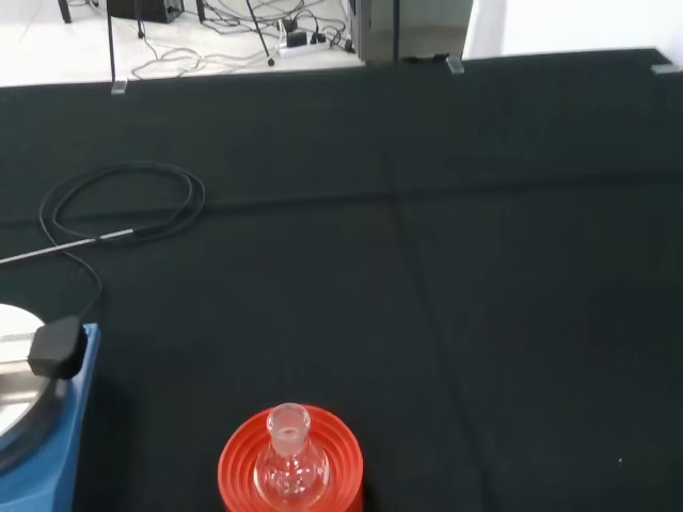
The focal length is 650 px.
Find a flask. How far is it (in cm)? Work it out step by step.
Pixel: (289, 464)
Edge pixels: (263, 451), (327, 466)
Span in pixels = √((327 - 263)² + (466 - 451)²) = 66 px
True span ≈ 4.3 cm
Distance from the camera = focal length × true span / span in pixels = 650 × 4.3 / 66 = 42.3 cm
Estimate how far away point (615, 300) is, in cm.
61.0
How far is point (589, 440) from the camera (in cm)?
49.8
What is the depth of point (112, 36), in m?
2.815
